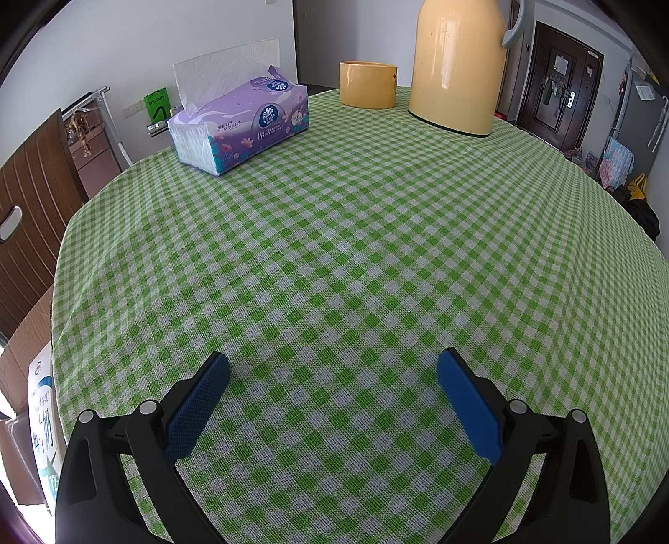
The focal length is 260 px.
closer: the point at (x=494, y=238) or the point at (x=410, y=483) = the point at (x=410, y=483)
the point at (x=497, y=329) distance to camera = 12 cm
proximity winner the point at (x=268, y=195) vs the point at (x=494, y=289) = the point at (x=494, y=289)
